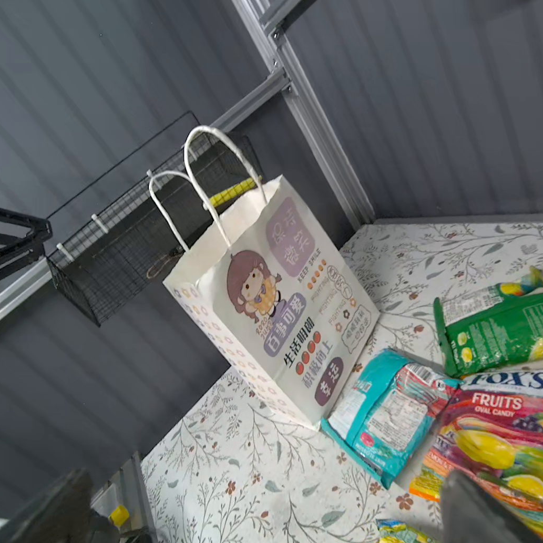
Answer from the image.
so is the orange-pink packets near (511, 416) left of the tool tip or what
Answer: no
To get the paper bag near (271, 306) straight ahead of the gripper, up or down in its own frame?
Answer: down
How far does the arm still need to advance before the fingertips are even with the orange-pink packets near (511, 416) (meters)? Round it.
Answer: 0.18
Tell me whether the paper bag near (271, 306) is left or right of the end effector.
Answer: right
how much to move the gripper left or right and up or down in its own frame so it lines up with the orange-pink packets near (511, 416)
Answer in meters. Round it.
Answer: right 0.23 / down 0.16
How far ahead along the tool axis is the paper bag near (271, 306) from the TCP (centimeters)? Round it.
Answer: 33
